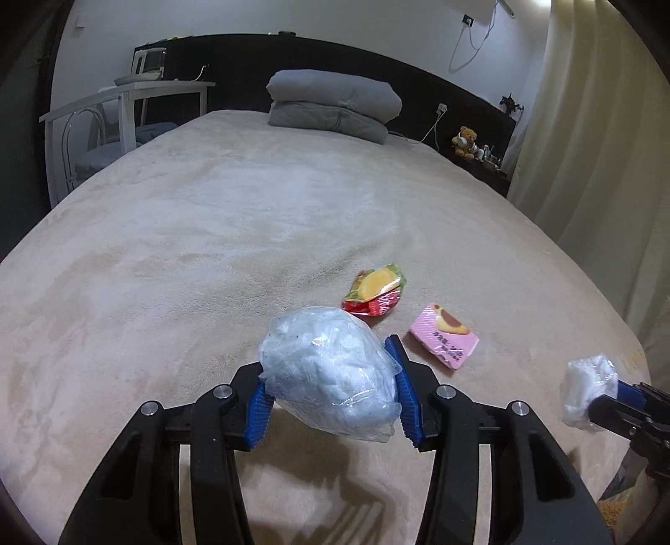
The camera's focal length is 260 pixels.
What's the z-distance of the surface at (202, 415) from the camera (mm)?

Close to 63 mm.

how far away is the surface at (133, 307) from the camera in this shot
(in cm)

Depth: 17.0 cm.

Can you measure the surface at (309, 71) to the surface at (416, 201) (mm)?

The distance is about 1082 mm.

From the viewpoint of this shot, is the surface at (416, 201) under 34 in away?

Yep

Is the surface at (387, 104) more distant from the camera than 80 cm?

Yep

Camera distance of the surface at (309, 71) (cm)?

It's roughly 101.9 cm from the lens.

